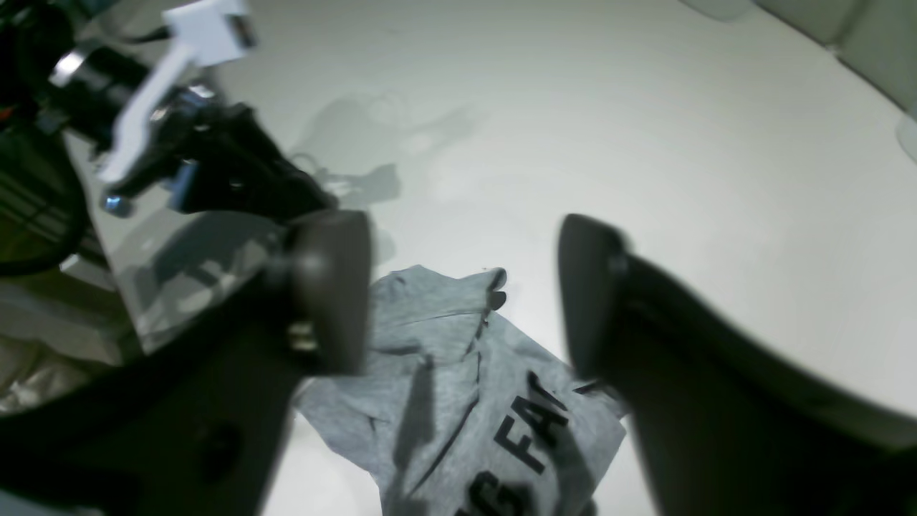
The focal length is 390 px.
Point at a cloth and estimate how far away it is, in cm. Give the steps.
Pixel: (473, 425)
Opposite edges: (378, 485), (539, 345)
Apparent size = √((539 - 378)² + (485 - 345)²) = 213 px
Actual size ≈ 16.5 cm
Depth = focal length × actual size / apparent size = 390 × 16.5 / 213 = 30.2 cm
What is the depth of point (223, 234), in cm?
41.1
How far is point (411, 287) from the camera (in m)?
0.36
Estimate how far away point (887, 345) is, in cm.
31.2
